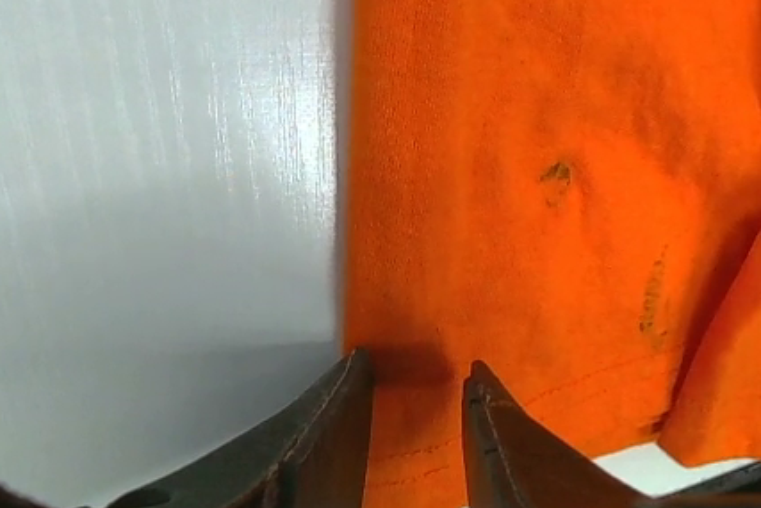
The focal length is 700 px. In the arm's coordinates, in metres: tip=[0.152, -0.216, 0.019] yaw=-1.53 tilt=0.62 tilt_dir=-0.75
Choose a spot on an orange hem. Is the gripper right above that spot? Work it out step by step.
Orange hem: pixel (567, 172)
Going straight down, the gripper lands at: (393, 366)
Gap right in the picture ~ 0.042 m
Gap up in the picture ~ 0.038 m
Picture right, in the arm's axes = (cos(yaw), sin(yaw)) = (cos(-1.53), sin(-1.53)) = (0.041, -0.999)
Picture up, in the arm's axes = (-sin(yaw), cos(yaw)) = (0.999, 0.041)
Move = gap right * picture right + gap up * picture up = 0.042 * (0.041, -0.999) + 0.038 * (0.999, 0.041) = (0.040, -0.040) m
Target = tip + move = (0.152, -0.216) + (0.040, -0.040) = (0.192, -0.256) m
Distance to move = sqrt(0.040**2 + (-0.040)**2) = 0.057 m
Lined up (within 0.02 m)? 0.057 >= 0.02, so no
